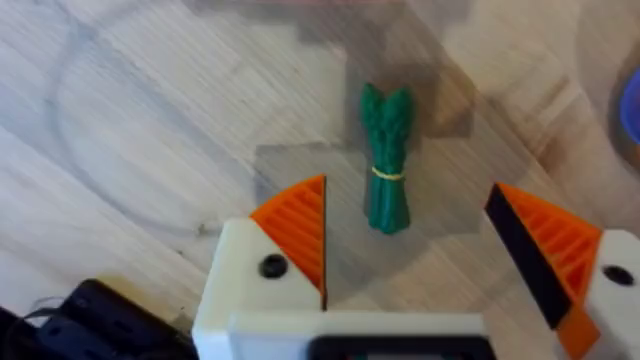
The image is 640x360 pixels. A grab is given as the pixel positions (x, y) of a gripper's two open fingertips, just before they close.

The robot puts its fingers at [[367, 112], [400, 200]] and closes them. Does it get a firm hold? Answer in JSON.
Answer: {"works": false, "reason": "too_narrow"}

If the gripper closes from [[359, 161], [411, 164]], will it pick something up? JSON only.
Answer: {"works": true}

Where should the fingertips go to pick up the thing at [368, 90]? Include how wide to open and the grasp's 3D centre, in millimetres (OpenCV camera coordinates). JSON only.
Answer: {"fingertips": [[353, 161], [415, 155]], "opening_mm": 42, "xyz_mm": [45, -16, 241]}

